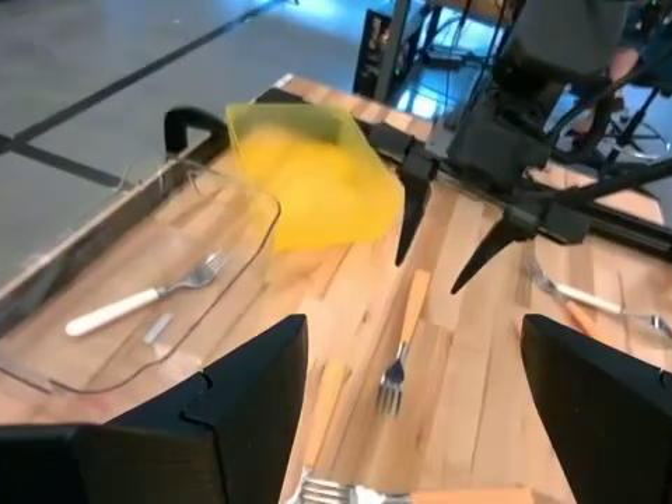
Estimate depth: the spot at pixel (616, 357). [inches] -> Depth: 3.0 inches.
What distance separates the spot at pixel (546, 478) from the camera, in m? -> 0.405 meters, roughly.
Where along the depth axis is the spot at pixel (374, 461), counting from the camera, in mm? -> Somewhere near 399 millimeters.
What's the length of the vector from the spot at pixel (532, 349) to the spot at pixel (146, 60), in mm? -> About 2996 millimeters.
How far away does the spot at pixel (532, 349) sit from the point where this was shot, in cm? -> Close to 9.7 centimeters.
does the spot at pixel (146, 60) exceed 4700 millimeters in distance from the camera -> No
